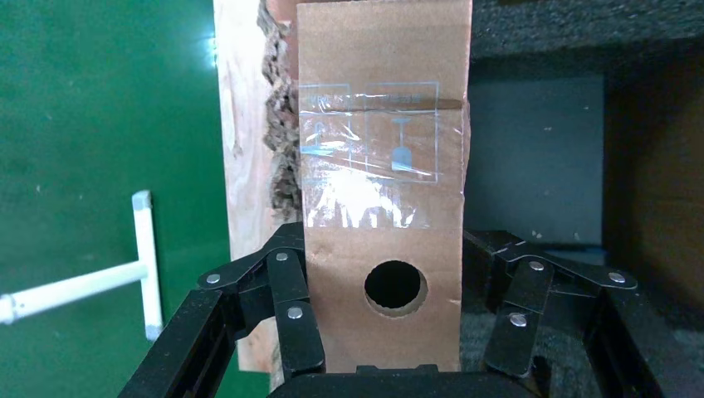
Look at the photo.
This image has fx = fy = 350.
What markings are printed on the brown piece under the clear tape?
It has light blue outlines and symbols printed on it.
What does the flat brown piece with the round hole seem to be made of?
Cardboard
Are the camera and pixel (x=81, y=268) more than 0.17 metres apart?
yes
Determine whether the box seen at (x=383, y=166) is positioned at a distance of less than 0.2 metres from the camera.
yes
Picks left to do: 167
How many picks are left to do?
167 picks
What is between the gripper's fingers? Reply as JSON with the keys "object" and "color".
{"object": "piece of cardboard", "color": "brown"}
